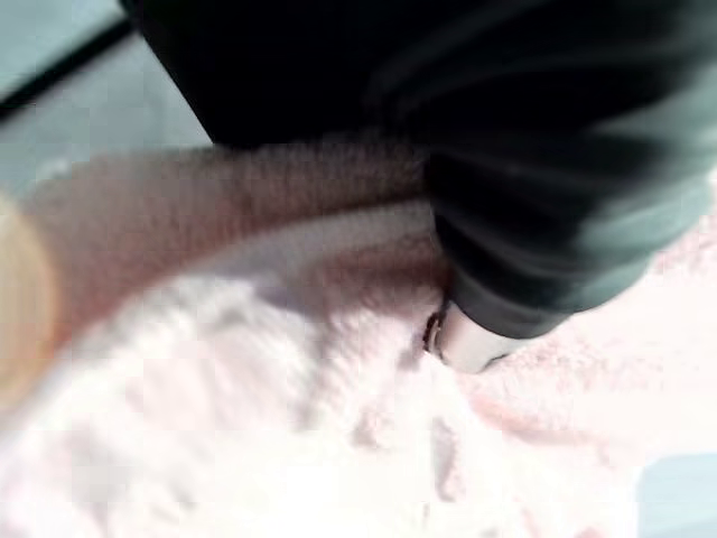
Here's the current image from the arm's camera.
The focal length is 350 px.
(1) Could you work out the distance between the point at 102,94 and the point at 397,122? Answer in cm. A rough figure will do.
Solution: 18 cm
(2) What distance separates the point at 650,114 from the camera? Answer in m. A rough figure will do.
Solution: 0.04 m
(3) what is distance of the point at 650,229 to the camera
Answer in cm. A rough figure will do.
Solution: 6 cm
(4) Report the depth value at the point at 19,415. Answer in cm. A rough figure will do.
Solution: 15 cm
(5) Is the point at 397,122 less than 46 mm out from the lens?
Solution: nope
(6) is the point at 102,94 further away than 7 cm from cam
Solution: yep
